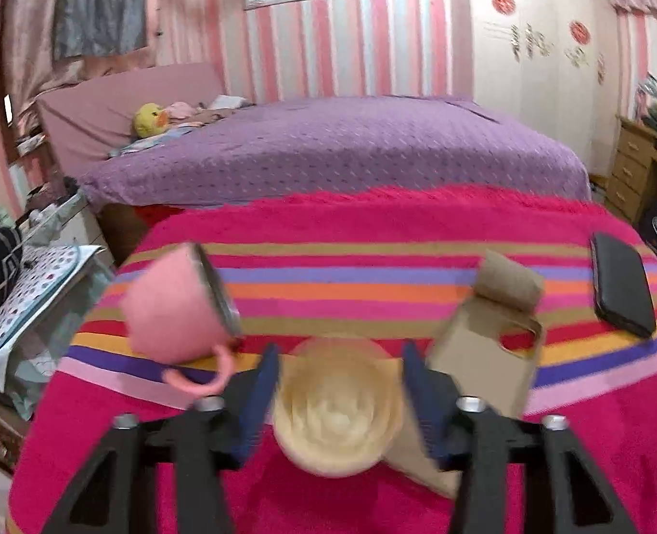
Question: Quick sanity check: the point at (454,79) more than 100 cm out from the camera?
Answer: yes

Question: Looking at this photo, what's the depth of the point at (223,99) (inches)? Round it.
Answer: 90 in

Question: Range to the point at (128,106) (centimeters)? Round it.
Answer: 131 cm

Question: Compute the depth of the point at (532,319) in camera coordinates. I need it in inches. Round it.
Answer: 7 in

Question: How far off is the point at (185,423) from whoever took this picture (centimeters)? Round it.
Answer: 6 cm

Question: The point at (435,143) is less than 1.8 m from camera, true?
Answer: yes

